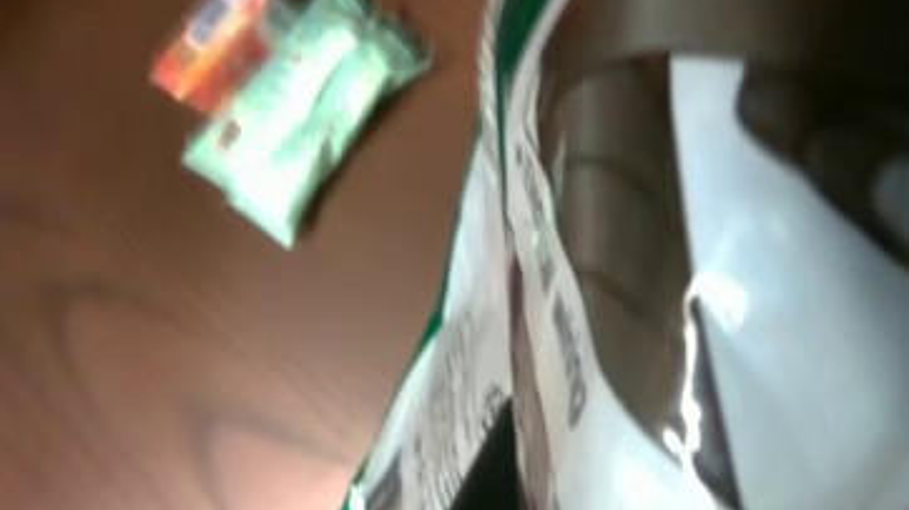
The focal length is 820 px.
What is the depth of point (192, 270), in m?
0.45
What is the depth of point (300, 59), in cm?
43.4
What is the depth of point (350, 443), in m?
0.41
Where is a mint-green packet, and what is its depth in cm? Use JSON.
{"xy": [272, 146], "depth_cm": 42.8}
